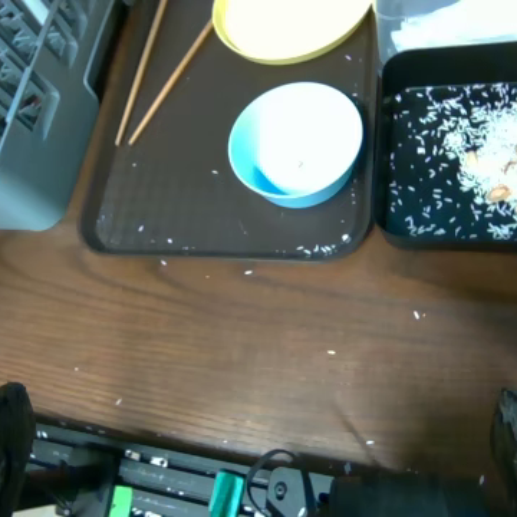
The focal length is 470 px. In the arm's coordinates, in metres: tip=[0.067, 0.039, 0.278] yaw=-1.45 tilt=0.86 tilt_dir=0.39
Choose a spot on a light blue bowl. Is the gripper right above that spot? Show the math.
Light blue bowl: pixel (296, 131)
Spot straight below the gripper: (367, 444)
Gap right in the picture ~ -0.044 m
Gap up in the picture ~ 0.280 m
Picture right, in the arm's axes = (cos(yaw), sin(yaw)) = (cos(-1.45), sin(-1.45)) = (0.121, -0.993)
Picture up, in the arm's axes = (-sin(yaw), cos(yaw)) = (0.993, 0.121)
Move = gap right * picture right + gap up * picture up = -0.044 * (0.121, -0.993) + 0.280 * (0.993, 0.121) = (0.273, 0.078) m
Goal = tip + move = (0.067, 0.039) + (0.273, 0.078) = (0.340, 0.117) m
Distance to move = sqrt(0.273**2 + 0.078**2) = 0.284 m
Lined up (within 0.02 m)? 0.284 >= 0.02, so no
